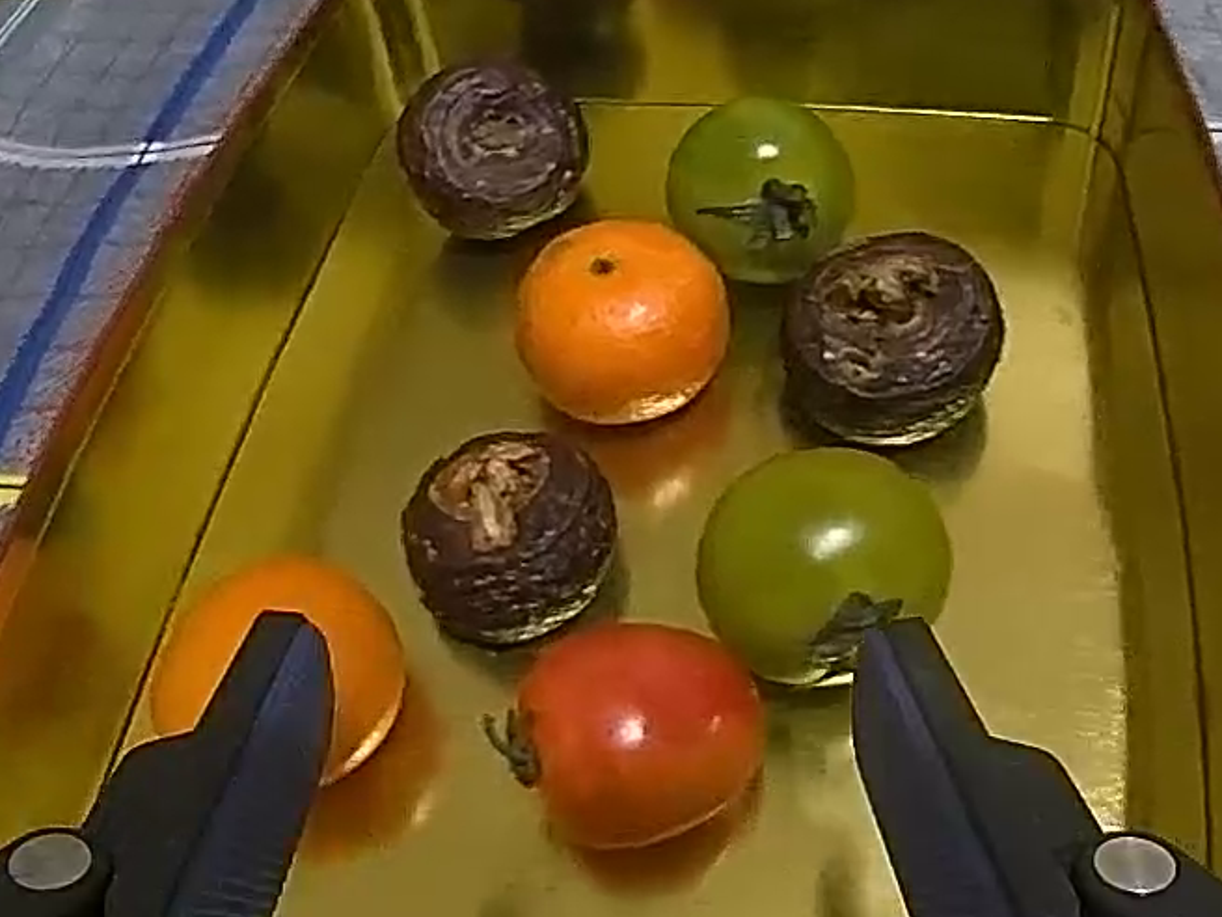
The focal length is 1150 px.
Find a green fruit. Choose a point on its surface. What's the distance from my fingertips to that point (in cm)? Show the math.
Where the fingertips would meet: at (583, 637), depth ≈ 13.1 cm
Green fruit: at (824, 545), depth ≈ 15.2 cm
Ahead = object depth - fingertip depth = 15.2 - 13.1 = 2.1 cm
Right of the fingertips ≈ 3.3 cm
Down from the fingertips ≈ -0.7 cm
Total distance = sqrt(ahead^2 + right^2 + down^2) = sqrt(2.1^2 + 3.3^2 + (-0.7)^2) = 4.0 cm
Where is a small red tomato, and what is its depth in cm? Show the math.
Location: (638, 729)
Edges: (541, 794), (735, 659)
Span in the image = sqrt((735 - 541)^2 + (794 - 659)^2) = 236 px
True span ≈ 3.2 cm
Distance = focal length * true span / span in the image = 1150 * 3.2 / 236 = 15.6 cm
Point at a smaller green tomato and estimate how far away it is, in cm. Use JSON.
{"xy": [762, 176], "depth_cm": 20.6}
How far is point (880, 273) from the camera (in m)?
0.188
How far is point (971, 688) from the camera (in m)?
0.168
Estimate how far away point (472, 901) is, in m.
0.155
